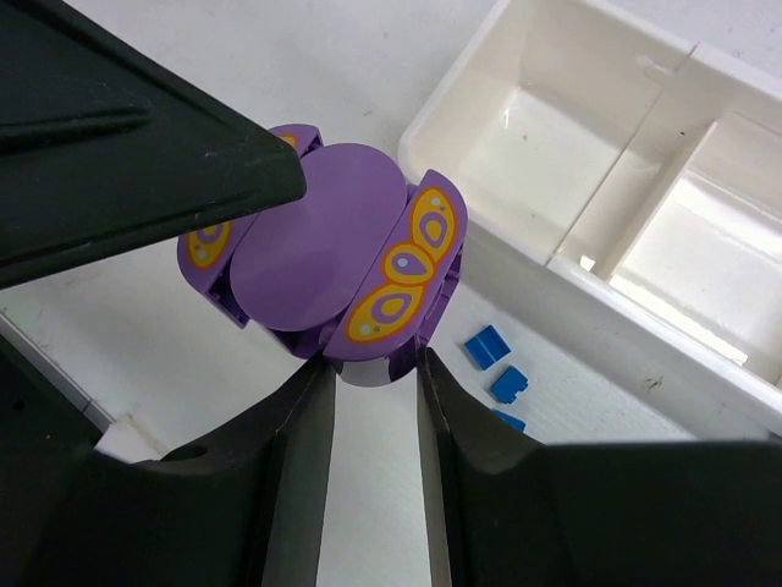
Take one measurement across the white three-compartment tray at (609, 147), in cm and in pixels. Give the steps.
Physical size ≈ 12.8 cm
Edges: (557, 344), (727, 56)
Apparent size = √((727 − 557)² + (344 − 56)²) = 334 px
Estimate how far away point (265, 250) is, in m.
0.123
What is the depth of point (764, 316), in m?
0.209
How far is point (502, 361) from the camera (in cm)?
22.8
